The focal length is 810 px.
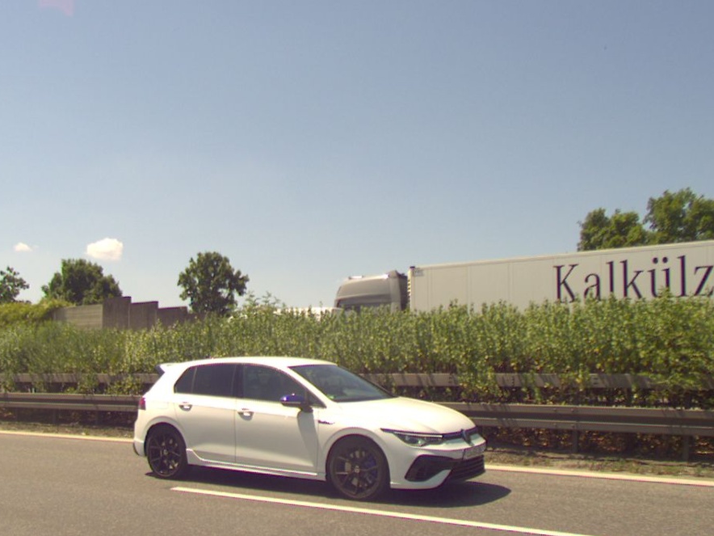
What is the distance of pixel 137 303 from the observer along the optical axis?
139 feet

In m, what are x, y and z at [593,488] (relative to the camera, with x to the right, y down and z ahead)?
(2.40, 2.23, 8.67)

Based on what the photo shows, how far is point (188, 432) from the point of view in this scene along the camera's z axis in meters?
9.18

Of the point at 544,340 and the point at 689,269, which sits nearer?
the point at 544,340

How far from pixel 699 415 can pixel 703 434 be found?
1.37m

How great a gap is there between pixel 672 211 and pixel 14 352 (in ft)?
85.0

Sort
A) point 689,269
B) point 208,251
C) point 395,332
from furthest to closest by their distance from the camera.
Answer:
point 208,251 > point 689,269 > point 395,332

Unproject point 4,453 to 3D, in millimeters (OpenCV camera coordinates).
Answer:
(-5323, 2711, 11358)

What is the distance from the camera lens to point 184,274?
47.1 metres

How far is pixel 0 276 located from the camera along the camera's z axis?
194 ft

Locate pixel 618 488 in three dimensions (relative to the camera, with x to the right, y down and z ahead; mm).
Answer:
(2615, 2200, 8599)

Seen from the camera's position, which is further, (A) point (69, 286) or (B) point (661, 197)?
(A) point (69, 286)

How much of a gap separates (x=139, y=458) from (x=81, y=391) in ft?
5.12

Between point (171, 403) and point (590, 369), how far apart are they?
5.46 m

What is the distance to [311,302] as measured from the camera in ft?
48.9

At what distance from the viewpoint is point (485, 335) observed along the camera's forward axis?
1186 cm

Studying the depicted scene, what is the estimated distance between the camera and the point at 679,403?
11.5 m

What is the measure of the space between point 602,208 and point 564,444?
24.6 m

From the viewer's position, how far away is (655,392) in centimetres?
1215

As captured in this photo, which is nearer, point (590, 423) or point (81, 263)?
point (590, 423)

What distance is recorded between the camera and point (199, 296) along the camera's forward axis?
48.1 meters

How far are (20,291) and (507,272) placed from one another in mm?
45766

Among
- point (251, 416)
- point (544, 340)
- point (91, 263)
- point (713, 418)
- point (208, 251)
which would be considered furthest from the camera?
point (91, 263)
